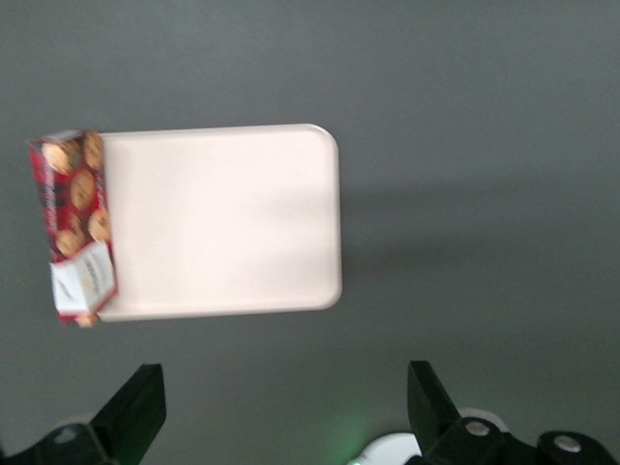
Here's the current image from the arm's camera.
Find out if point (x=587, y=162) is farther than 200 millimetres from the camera Yes.
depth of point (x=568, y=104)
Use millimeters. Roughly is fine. About 481 millimetres.
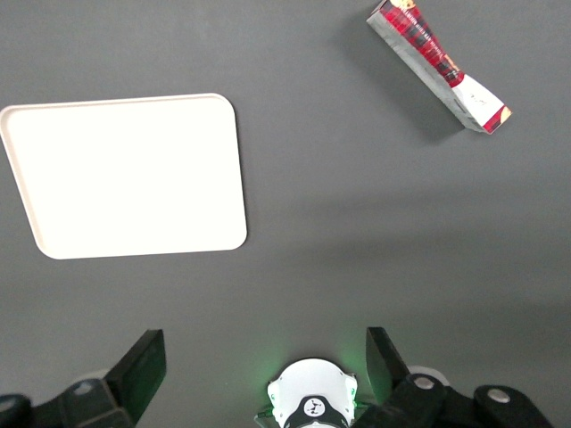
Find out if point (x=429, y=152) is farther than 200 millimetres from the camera Yes.
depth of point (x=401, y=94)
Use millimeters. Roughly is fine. About 488 millimetres.
